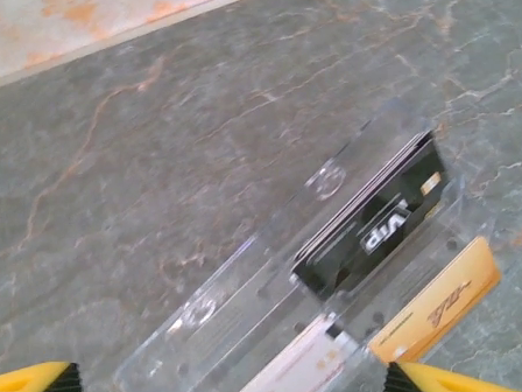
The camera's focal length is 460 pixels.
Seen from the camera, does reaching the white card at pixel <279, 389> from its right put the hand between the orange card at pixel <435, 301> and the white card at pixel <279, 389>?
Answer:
yes
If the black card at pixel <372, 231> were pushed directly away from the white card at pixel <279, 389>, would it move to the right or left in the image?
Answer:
right
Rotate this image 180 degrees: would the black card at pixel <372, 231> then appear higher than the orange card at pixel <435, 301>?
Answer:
no
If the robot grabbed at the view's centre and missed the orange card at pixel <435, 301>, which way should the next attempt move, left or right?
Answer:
right
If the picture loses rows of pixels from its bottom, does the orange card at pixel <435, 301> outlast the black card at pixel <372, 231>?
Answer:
no
